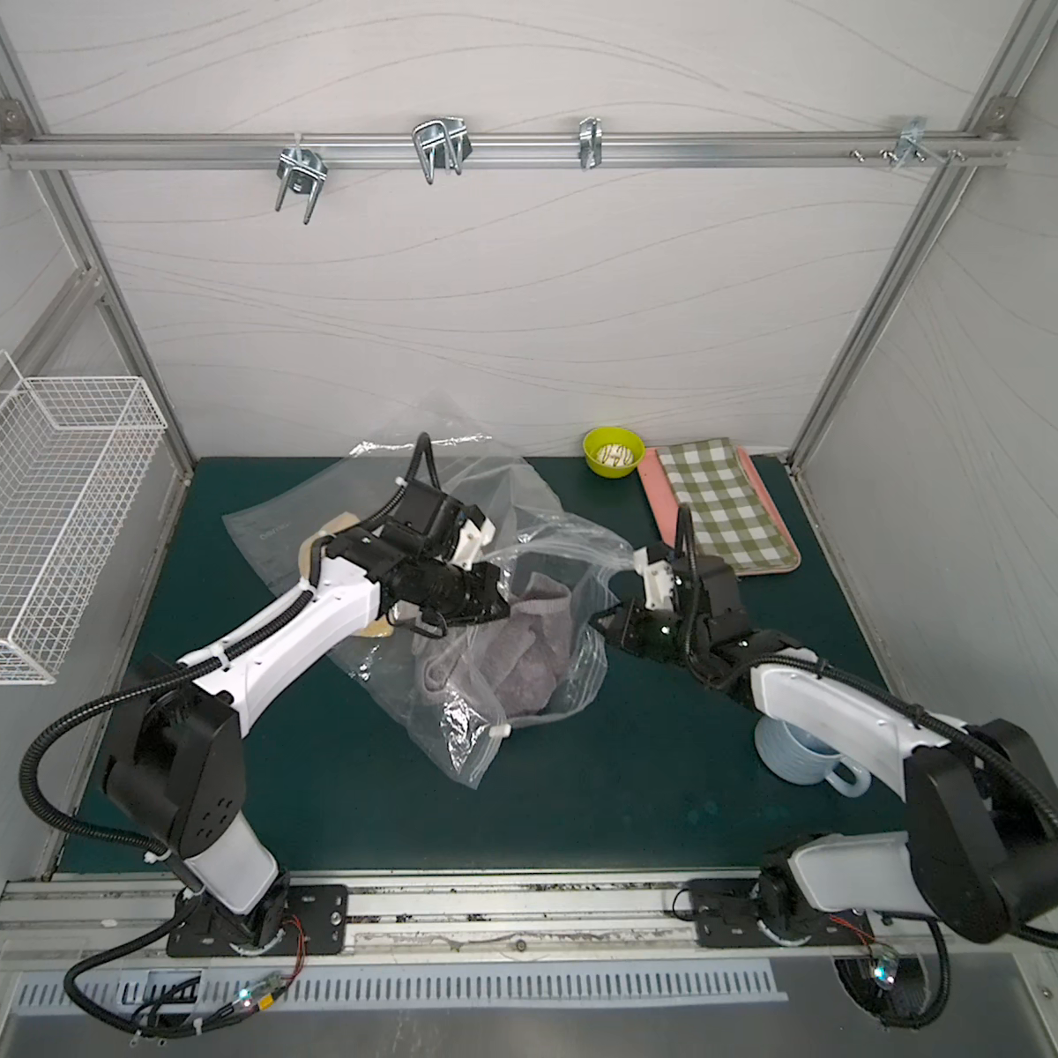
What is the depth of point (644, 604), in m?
0.805
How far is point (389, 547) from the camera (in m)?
0.643
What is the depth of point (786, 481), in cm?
122.3
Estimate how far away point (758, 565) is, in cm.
107.3
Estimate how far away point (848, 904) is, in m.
0.598
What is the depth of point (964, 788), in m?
0.441
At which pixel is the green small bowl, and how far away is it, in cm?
(611, 451), 121.3 cm
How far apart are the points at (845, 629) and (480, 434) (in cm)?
70.2
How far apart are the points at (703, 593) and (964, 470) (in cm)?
47.2
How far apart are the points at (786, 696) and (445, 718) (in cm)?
39.2
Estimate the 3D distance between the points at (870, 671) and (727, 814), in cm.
34.4
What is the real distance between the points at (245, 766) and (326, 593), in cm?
15.1
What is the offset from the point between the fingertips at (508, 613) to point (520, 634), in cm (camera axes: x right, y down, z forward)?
1.8, 3.3, 3.1
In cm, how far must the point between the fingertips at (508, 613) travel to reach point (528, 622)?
5.3
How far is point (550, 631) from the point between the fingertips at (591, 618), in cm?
6.0
